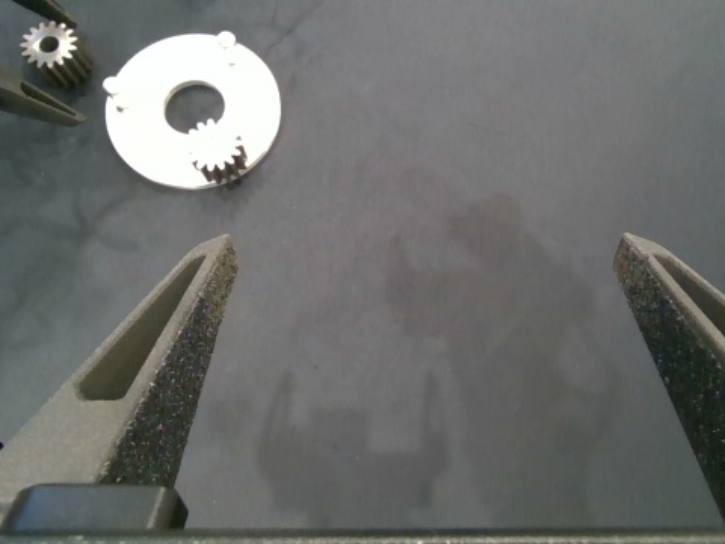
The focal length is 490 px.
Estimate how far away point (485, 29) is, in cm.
44.4
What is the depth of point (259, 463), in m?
0.345
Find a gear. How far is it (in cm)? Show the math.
Position in the image: (56, 52)
Edges: (41, 71), (76, 36)
Apparent size = sqrt((76 - 41)^2 + (71 - 36)^2) = 49 px
True size ≈ 3.9 cm
Distance = focal length * true size / apparent size = 490 * 3.9 / 49 = 39.0 cm
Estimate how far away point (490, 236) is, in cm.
39.6
